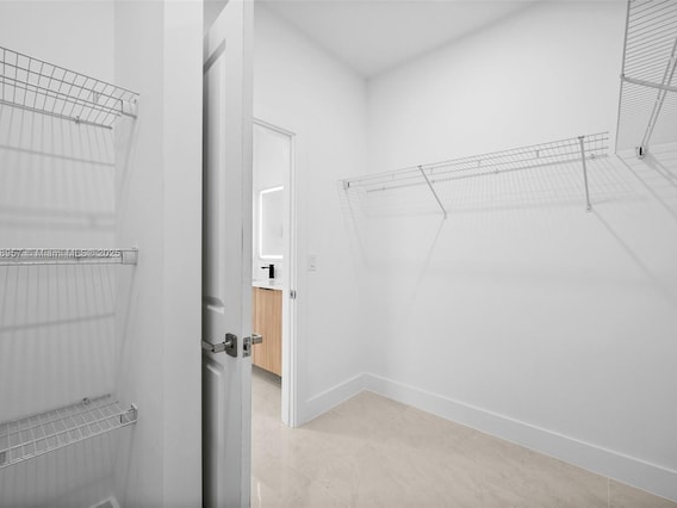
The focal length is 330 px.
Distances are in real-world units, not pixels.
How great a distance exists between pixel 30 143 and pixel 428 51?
8.03ft

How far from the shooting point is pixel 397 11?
6.77 feet

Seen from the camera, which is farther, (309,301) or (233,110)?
(309,301)

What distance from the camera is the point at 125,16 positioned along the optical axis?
1.29 meters

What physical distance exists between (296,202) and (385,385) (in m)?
1.64

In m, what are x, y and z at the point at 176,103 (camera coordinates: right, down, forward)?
(-0.50, -0.47, 1.03)

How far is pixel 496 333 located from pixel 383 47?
2.19 m

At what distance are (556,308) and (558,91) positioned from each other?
4.20 ft

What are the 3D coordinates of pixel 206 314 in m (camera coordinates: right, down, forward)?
(-0.48, 0.22, 1.20)

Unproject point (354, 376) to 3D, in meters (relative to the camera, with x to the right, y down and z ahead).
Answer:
(0.14, 1.02, 2.72)

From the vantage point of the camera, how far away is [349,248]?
267cm

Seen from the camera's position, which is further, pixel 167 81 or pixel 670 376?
pixel 670 376

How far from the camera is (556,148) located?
6.03ft

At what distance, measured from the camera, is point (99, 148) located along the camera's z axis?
1368mm

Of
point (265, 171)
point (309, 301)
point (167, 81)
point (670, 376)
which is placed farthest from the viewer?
point (265, 171)

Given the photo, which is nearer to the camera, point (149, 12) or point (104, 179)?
point (149, 12)

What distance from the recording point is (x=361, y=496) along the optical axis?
1.60m

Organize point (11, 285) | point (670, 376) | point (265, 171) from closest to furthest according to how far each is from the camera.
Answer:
point (11, 285) < point (670, 376) < point (265, 171)

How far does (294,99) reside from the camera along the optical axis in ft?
7.36

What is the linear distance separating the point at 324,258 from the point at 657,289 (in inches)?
75.7

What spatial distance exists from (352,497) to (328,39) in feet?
9.30

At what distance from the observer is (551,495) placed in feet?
5.17

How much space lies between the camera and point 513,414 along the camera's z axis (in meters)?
2.04
